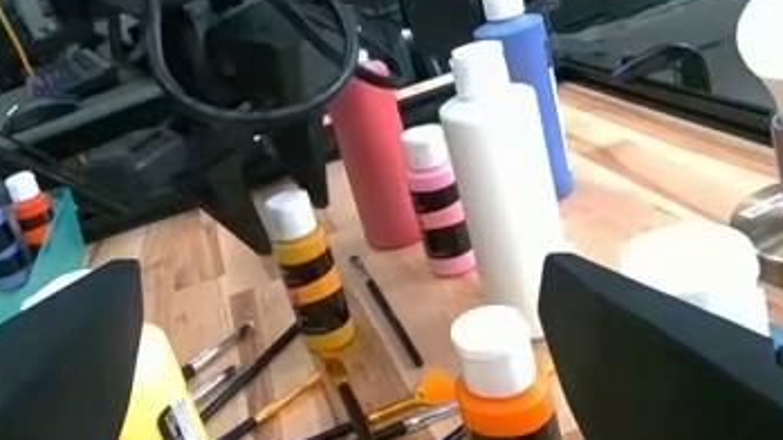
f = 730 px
the orange-and-black striped bottle seen at x=503, y=385 up/down from approach axis (gripper frame):
Down: 10.4 centimeters.
fingertip-to-pink bottle seen at x=429, y=182 distance:
36.8 centimeters.
fingers to the orange-and-black striped bottle seen at x=503, y=385 forward along the approach axis:
10.9 centimeters.
sideways offset of the orange-and-black striped bottle seen at x=503, y=385 from fingertips:
Right: 6.3 centimeters.
